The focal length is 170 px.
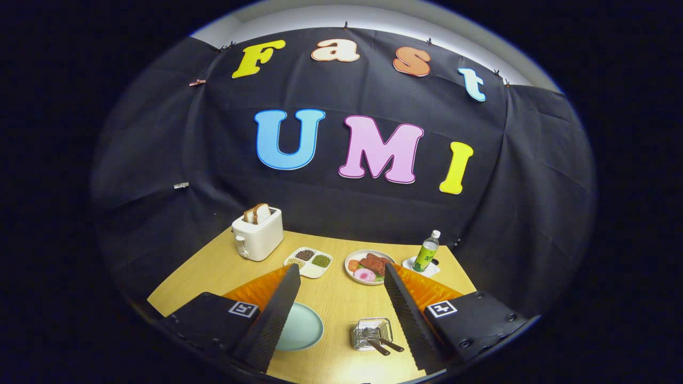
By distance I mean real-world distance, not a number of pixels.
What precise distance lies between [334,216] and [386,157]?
0.40 meters

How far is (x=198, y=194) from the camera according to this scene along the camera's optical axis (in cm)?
78.5

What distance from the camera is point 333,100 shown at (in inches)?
25.64

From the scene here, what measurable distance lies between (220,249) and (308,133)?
2.332 feet

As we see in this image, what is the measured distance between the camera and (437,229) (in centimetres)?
86.2

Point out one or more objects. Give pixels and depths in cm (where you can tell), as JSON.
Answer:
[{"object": "wire cutlery holder", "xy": [371, 335]}, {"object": "pale green plate", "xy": [304, 327], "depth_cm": 32.9}, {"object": "green bottle", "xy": [426, 252], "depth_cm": 53.1}, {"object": "wooden table", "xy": [336, 298], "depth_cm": 45.9}, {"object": "white toaster", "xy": [257, 232], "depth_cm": 54.7}]

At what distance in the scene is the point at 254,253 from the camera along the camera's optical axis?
0.56 meters

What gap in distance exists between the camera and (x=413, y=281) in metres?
0.11

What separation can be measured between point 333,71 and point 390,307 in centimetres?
108.5

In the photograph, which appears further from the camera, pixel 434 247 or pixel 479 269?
pixel 479 269

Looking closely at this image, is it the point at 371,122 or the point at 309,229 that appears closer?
the point at 371,122

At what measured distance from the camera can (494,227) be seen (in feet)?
2.39

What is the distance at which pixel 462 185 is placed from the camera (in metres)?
0.77

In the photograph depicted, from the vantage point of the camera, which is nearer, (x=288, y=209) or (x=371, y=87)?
(x=371, y=87)

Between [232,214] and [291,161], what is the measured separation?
0.53 meters

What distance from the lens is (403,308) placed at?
3.43 inches

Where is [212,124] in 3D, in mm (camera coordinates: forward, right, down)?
(676, -753, -485)

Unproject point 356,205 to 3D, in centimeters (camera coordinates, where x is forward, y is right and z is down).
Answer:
(82.3, 4.8, 3.2)
